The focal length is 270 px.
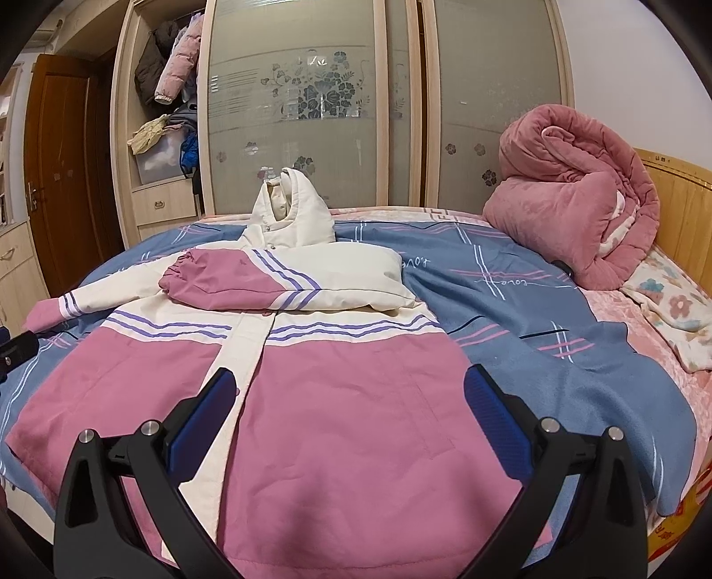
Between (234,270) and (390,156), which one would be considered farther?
(390,156)

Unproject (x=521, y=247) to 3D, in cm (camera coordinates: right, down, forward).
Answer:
(50.8, -12.9, 70.4)

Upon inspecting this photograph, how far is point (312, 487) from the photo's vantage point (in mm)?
160

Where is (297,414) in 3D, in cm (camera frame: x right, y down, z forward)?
(-4.7, 10.8, 21.9)

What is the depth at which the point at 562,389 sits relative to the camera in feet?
0.749

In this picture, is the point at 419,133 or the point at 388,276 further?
the point at 419,133

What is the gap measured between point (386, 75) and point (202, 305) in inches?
42.97

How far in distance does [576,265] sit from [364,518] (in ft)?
2.238

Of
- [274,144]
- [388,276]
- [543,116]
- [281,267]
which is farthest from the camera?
[274,144]

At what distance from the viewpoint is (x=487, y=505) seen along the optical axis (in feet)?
0.442

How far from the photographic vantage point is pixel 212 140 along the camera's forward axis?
95.9 cm

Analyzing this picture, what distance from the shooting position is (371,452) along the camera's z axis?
0.186m

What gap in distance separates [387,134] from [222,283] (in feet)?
3.051

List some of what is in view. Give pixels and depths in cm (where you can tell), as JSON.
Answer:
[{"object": "floral pillow", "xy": [671, 307]}, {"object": "bed", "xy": [685, 387]}, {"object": "cream button placket", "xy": [242, 351], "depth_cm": 30.4}, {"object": "rolled pink quilt", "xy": [574, 191], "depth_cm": 53.0}, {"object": "blue blanket", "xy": [534, 338], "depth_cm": 31.4}, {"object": "wooden headboard", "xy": [676, 196]}]

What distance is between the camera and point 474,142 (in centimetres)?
100.6

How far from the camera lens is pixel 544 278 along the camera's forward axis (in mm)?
509

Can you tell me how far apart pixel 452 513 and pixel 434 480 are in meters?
0.032

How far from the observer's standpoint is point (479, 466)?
0.165m
